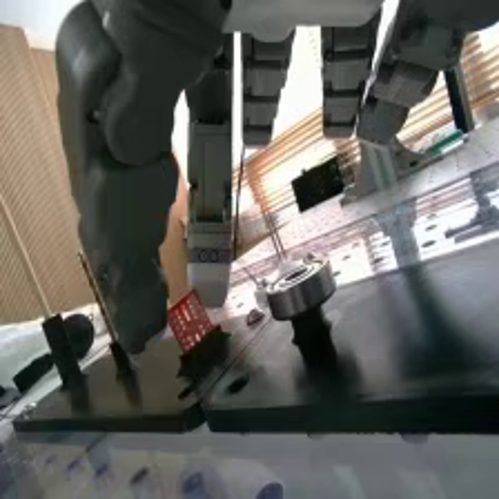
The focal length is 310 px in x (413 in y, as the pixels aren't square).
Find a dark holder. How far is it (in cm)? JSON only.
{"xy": [194, 364], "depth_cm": 13.4}
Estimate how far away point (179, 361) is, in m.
0.151
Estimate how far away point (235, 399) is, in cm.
9.3
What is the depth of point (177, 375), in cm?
13.4
